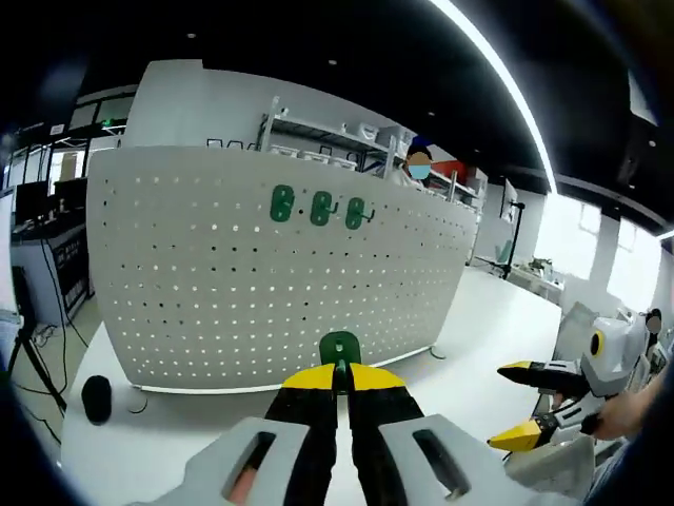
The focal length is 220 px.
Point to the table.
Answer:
(158,432)

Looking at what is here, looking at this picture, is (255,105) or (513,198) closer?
(513,198)

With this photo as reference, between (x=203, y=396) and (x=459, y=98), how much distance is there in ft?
11.319

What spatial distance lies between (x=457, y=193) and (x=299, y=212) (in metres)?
4.539

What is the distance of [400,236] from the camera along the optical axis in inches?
14.06

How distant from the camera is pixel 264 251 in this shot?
264 mm

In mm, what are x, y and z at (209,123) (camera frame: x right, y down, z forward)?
(-1511, -1582, 1914)

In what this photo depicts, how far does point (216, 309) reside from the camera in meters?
0.256

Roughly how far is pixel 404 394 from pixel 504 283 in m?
1.921

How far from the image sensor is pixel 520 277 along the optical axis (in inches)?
93.27

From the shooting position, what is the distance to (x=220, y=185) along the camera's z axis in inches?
8.41

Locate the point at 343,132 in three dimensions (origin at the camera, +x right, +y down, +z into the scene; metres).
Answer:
(0.057, -1.440, 2.231)

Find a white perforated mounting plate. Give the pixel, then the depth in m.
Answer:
(232,285), 0.257 m

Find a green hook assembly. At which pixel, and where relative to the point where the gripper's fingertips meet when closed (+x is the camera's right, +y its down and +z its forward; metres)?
(339, 346), offset (0.003, 0.002, 0.003)

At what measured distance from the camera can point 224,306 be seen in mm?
260

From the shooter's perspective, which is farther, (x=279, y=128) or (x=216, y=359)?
(x=279, y=128)

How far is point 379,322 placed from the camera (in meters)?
0.403

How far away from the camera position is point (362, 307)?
1.210 feet

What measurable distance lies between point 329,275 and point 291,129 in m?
2.449

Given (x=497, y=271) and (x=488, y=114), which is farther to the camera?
(x=488, y=114)
